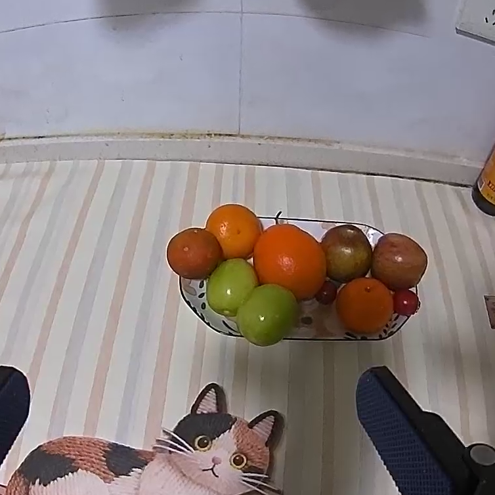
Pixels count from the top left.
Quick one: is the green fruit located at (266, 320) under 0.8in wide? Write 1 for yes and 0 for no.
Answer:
0
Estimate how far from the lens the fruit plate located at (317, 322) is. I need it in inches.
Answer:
I'd say 16.2in.
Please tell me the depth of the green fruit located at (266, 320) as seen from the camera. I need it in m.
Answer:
I'd estimate 0.353m.
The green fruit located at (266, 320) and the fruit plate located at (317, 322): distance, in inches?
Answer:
That's roughly 3.6in.
